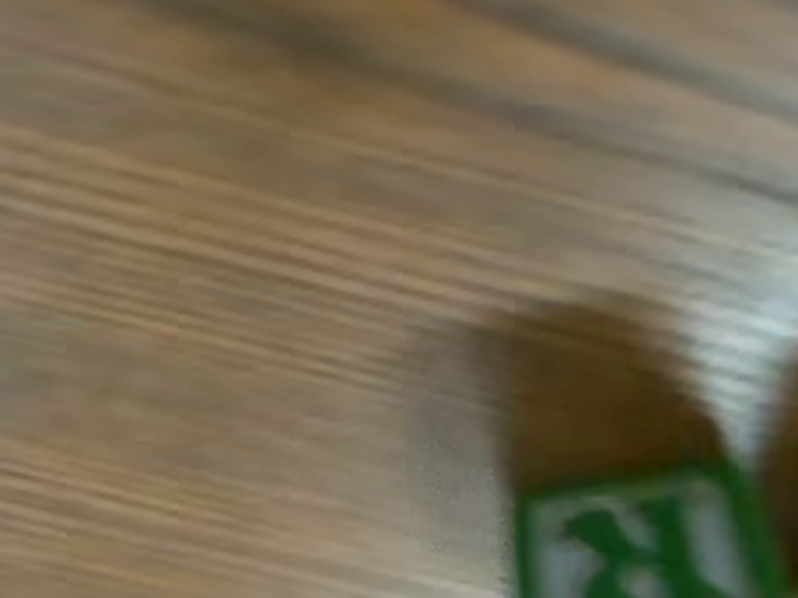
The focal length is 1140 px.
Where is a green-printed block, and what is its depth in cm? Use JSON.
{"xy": [649, 550], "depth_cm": 13.4}
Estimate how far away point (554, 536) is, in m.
0.140
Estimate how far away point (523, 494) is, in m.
0.148
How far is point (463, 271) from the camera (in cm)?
13.2
